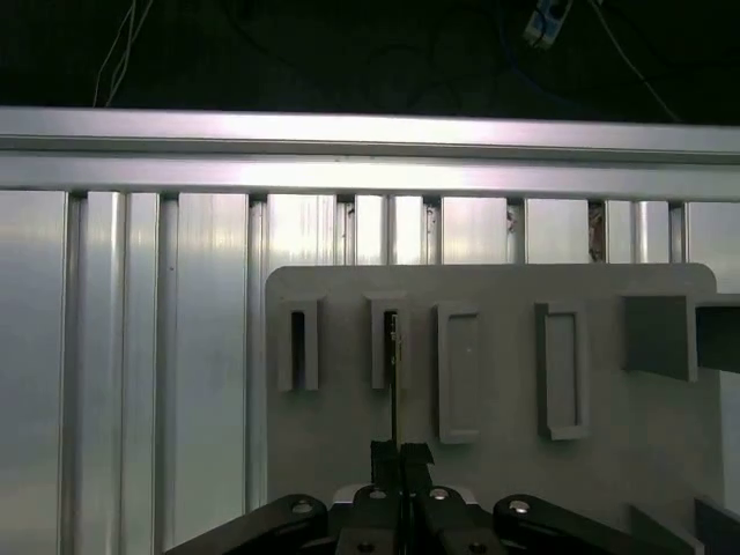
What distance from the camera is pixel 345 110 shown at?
1.047 meters

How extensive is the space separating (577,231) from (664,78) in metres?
1.179

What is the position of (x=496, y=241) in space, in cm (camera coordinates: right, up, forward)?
(6.0, 2.0, 21.3)

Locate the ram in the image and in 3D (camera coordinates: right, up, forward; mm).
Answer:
(394, 383), at (10, -37, 172)

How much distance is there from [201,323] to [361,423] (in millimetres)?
84

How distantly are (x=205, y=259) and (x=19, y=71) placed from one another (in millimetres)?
1173

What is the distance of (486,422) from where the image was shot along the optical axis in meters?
0.201

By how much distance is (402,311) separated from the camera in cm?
18.1

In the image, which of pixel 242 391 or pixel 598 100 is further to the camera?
pixel 598 100

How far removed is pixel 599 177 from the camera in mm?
218

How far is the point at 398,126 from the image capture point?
0.695 ft

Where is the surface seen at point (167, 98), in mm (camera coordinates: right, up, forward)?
(-453, 418, 1024)

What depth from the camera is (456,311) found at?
0.192 metres

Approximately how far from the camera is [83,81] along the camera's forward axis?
3.347 feet

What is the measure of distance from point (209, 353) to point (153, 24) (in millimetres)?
1118

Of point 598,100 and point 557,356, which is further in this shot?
point 598,100

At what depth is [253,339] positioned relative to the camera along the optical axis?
0.206 m

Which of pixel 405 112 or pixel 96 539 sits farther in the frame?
pixel 405 112
